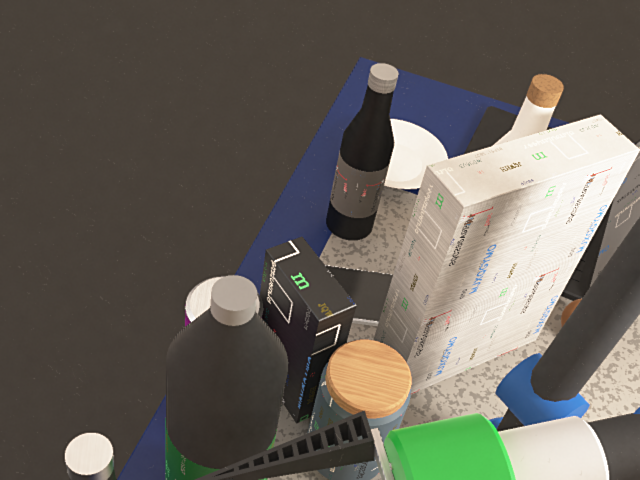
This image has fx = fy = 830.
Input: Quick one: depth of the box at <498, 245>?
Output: 73.5cm
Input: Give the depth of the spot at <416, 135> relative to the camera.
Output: 115.7cm
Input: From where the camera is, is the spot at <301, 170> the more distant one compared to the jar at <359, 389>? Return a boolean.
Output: true
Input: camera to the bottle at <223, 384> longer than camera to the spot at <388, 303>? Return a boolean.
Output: false
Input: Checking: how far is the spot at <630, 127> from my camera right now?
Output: 245.8cm
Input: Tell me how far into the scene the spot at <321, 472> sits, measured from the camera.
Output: 79.1cm
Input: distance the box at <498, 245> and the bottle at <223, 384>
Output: 30.0cm
